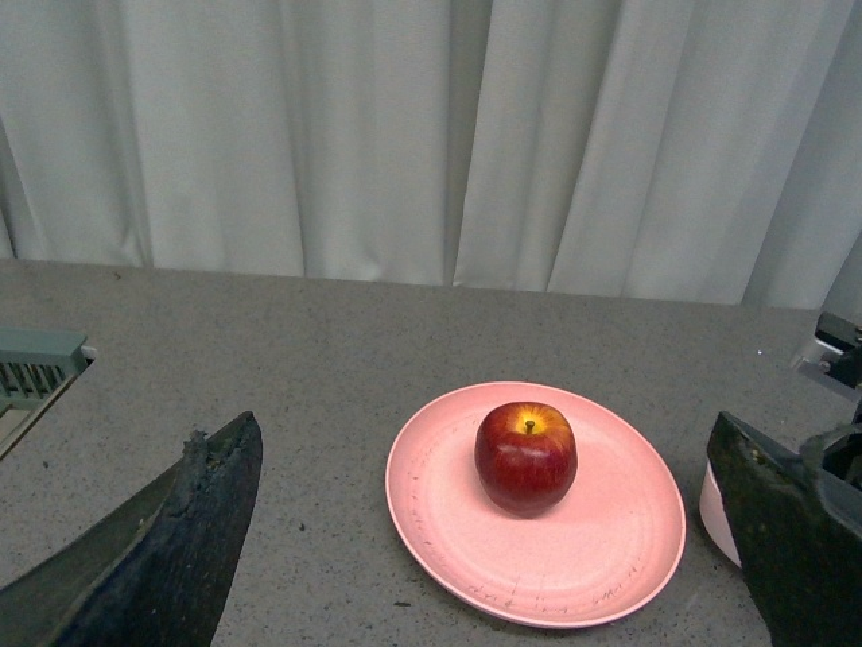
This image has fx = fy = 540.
Q: From the wrist camera, does the plate at (582, 565) show up left or right of the gripper?
A. right
B. left
A: A. right
Q: From the wrist camera, does the apple show up left or right of the gripper?
A. right
B. left
A: A. right
Q: how far forward must the claw go to be level with the plate at (582, 565)
A. 6.7 inches
B. 3.7 inches
A: A. 6.7 inches
Q: remaining fingertip advance to the apple?
A. 13.8 inches
B. 23.5 inches
C. 8.1 inches
D. 40.2 inches
A: C. 8.1 inches
